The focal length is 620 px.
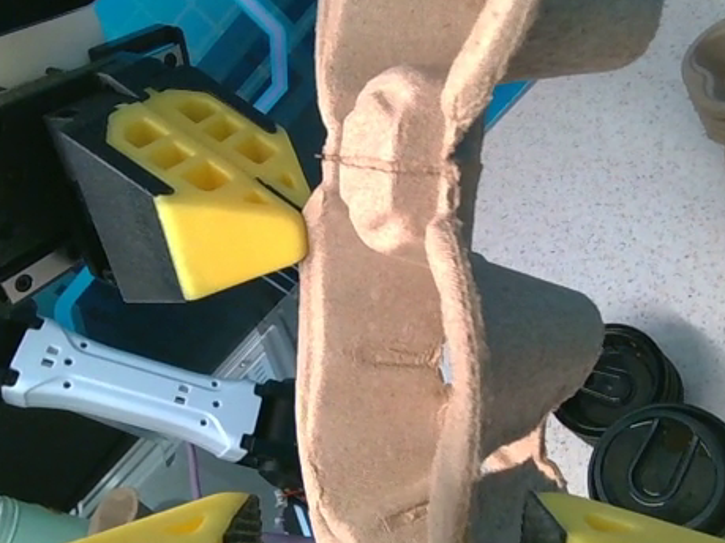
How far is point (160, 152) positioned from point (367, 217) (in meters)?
0.06

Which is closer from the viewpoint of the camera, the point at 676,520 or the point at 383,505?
the point at 383,505

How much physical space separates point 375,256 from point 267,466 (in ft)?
1.35

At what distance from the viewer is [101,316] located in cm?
80.3

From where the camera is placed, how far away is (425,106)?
0.14 m

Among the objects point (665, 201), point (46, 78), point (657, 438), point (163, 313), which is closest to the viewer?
point (46, 78)

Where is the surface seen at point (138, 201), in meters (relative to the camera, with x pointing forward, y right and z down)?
(0.163, -0.058, -0.018)

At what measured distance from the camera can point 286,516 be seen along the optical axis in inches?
26.18

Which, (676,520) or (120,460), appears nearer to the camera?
(676,520)

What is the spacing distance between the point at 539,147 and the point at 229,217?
1.975 ft

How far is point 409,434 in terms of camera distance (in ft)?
0.55

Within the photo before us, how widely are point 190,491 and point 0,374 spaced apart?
403 millimetres

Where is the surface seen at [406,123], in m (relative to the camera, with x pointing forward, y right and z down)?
(0.138, 0.010, -0.033)

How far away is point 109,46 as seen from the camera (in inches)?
8.06

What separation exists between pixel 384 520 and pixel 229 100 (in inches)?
5.16

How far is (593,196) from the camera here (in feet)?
2.02

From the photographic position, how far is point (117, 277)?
0.632ft

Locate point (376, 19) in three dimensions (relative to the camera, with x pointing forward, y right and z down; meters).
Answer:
(0.157, 0.004, -0.063)

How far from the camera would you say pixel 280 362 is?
2.680ft

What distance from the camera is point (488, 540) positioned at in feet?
0.37

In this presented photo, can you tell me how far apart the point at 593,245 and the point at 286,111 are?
0.40 m

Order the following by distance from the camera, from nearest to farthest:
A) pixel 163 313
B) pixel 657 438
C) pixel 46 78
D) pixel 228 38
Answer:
1. pixel 46 78
2. pixel 657 438
3. pixel 228 38
4. pixel 163 313

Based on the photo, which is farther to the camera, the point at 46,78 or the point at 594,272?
the point at 594,272
